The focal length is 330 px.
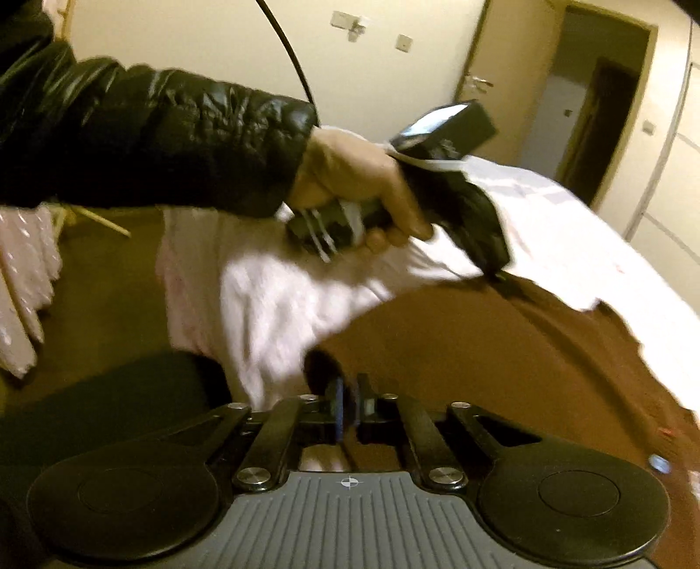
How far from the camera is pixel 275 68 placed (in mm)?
1105

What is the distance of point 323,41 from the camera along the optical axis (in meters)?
1.091

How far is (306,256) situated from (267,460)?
0.195 metres

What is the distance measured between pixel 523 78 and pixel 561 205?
4.642 ft

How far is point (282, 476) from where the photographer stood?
0.198ft

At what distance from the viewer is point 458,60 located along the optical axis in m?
1.365

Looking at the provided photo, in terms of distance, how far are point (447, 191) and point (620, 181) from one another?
1.851 metres

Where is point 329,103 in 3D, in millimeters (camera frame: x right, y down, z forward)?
(-116, -956, 1336)

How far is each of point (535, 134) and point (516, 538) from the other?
9.455 feet

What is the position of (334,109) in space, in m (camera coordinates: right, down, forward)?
(-0.095, -0.941, 1.369)

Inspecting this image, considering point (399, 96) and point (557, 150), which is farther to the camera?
point (557, 150)

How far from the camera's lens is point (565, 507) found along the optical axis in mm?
43

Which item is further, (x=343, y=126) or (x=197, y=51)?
(x=343, y=126)

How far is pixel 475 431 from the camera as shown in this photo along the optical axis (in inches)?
2.89

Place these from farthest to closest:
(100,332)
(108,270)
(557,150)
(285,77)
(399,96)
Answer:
(557,150) → (399,96) → (285,77) → (108,270) → (100,332)

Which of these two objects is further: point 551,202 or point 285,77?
point 285,77

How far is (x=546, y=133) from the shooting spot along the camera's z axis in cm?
200.9

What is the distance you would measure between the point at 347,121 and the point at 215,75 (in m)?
0.695

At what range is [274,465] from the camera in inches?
2.41

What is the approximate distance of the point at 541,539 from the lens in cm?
3.8

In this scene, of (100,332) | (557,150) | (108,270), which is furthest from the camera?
(557,150)

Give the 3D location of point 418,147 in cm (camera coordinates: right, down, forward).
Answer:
(4.7, -11.5, 21.7)

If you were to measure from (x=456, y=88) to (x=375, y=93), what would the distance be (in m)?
0.526
